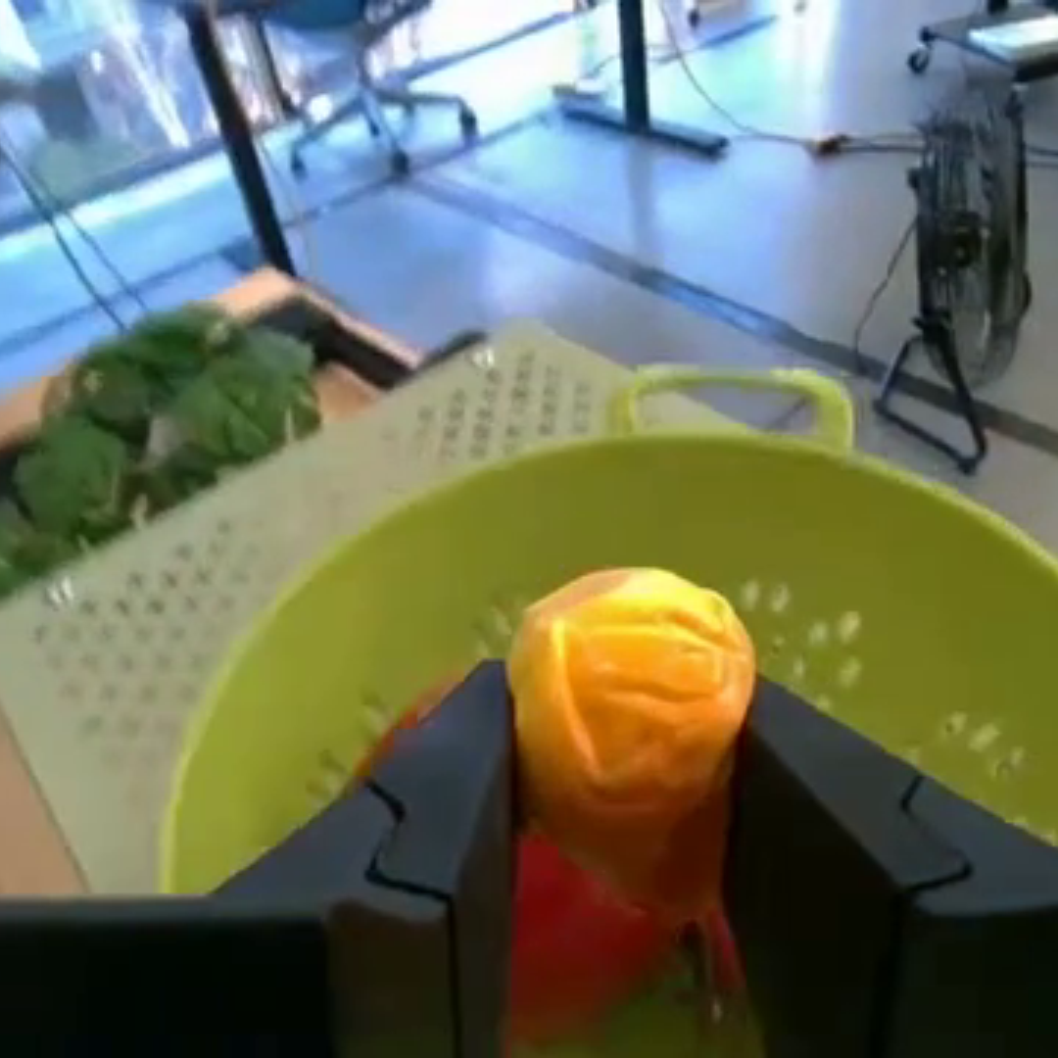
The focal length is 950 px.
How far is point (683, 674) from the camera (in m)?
0.087
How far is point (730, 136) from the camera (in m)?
3.208
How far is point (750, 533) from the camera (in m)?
0.200
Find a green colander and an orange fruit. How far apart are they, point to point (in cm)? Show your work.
Green colander: at (918, 618), depth: about 18.2 cm
Orange fruit: at (633, 648), depth: about 8.8 cm
Offset in the image plane: about 6.5 cm
Depth offset = 18.2 - 8.8 = 9.4 cm
Total distance = sqrt(offset in the image plane^2 + depth offset^2) = sqrt(6.5^2 + 9.4^2) = 11.4 cm
